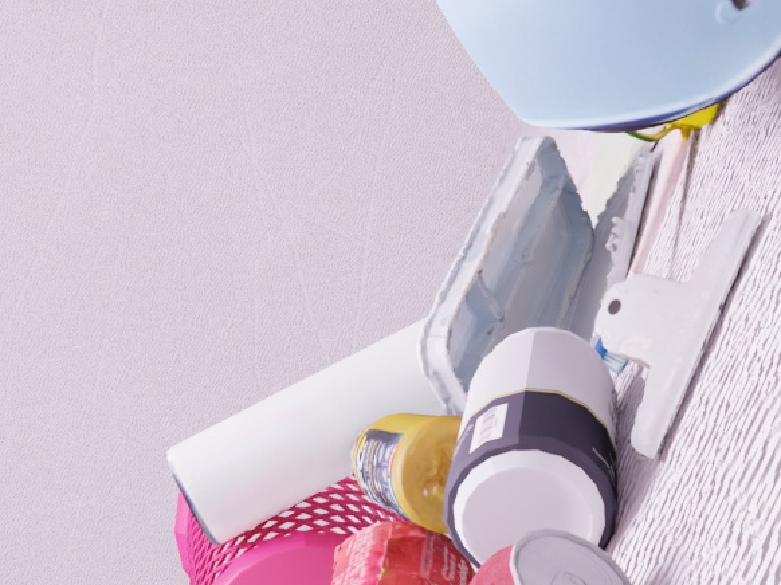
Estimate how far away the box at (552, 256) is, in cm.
70.1
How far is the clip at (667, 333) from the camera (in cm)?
47.4
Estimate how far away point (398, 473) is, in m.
0.607
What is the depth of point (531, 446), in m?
0.473
